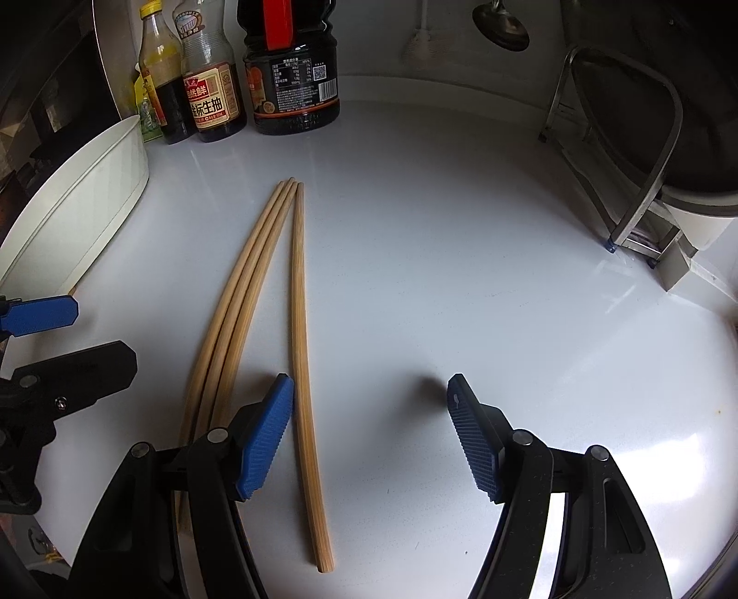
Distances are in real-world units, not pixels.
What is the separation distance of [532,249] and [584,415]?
0.372 feet

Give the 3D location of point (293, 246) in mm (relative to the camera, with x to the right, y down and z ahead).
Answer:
(-47, -41, 163)

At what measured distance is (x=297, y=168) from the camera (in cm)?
21.3

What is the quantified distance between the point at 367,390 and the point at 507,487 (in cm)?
7.5

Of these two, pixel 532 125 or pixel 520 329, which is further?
pixel 532 125

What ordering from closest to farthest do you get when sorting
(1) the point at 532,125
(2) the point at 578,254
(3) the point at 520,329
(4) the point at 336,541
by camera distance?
(4) the point at 336,541 → (3) the point at 520,329 → (2) the point at 578,254 → (1) the point at 532,125

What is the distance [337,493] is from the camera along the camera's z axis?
100 mm

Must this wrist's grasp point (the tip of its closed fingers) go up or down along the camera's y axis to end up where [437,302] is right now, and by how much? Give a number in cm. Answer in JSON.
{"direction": "up", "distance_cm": 4.2}

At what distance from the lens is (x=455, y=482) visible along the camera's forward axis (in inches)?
4.01

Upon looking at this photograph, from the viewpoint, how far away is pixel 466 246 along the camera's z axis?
0.168m

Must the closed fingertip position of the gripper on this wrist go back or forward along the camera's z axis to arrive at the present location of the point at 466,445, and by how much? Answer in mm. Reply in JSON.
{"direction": "back", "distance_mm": 39}

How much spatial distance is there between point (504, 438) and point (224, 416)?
0.116m

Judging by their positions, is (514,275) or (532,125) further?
(532,125)

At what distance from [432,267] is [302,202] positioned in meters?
0.102

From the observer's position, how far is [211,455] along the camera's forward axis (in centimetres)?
6.3

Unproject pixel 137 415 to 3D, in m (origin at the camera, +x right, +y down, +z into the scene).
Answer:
(-0.129, 0.056, 0.109)

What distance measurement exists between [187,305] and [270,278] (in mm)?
55

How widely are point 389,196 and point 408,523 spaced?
19.7cm

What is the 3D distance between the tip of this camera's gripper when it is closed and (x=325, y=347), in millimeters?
31

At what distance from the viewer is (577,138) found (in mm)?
257

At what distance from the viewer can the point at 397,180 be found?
0.664ft

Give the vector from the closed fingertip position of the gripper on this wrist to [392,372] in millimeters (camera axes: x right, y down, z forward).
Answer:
(9, -9, -2)

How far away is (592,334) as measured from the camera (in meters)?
0.137

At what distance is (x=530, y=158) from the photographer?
0.796 feet

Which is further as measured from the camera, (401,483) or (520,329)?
(520,329)

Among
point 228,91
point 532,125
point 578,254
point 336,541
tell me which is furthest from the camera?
point 532,125

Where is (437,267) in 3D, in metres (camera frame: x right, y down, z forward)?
(0.039, -0.027, 0.158)
